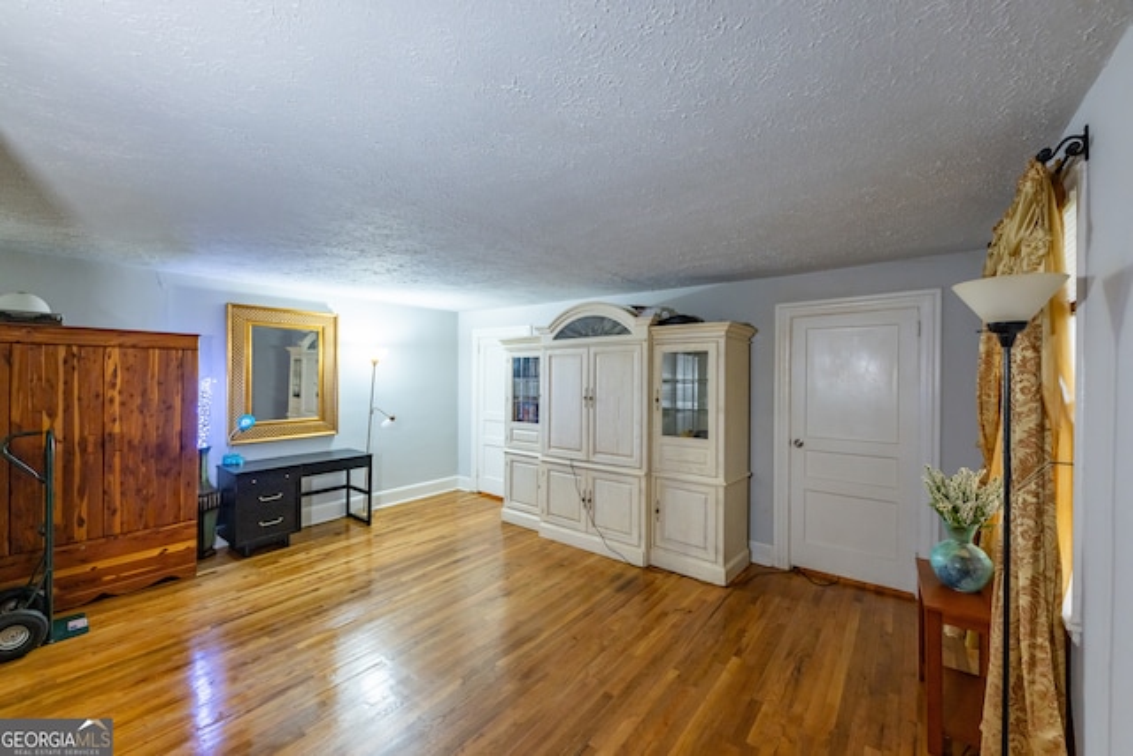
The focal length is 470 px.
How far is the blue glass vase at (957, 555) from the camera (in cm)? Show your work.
Edge pixels: (961, 527), (961, 592)
True span ≈ 26.9 cm
Apparent span = 592 - 527 = 65 px
Depth = focal length · true span / apparent span = 470 · 26.9 / 65 = 194.5 cm
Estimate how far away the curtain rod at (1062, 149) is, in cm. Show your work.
Edge pixels: (1034, 162), (1089, 131)
True span ≈ 17.7 cm
Apparent span = √((1089 - 1034)² + (162 - 131)²) = 63 px
Depth = focal length · true span / apparent span = 470 · 17.7 / 63 = 132.0 cm
